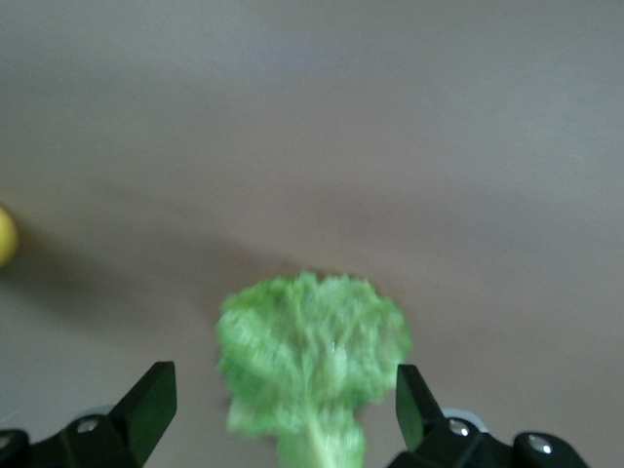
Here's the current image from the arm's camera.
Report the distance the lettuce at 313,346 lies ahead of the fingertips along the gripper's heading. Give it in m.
0.053 metres
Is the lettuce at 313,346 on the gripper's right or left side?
right
